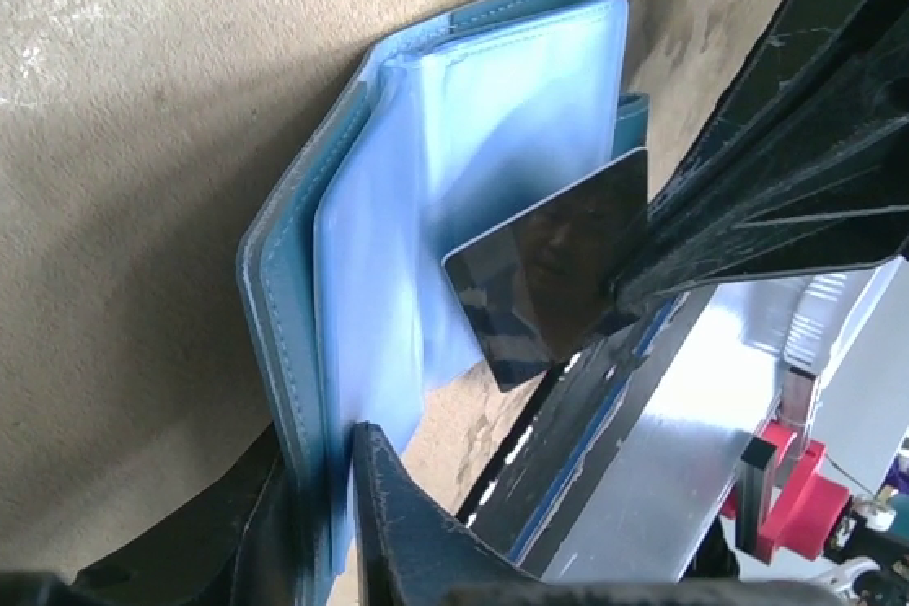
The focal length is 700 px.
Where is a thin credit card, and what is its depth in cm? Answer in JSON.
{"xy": [528, 271], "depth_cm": 18.7}
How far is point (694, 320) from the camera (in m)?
0.391
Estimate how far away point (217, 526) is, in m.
0.087
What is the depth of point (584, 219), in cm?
18.5
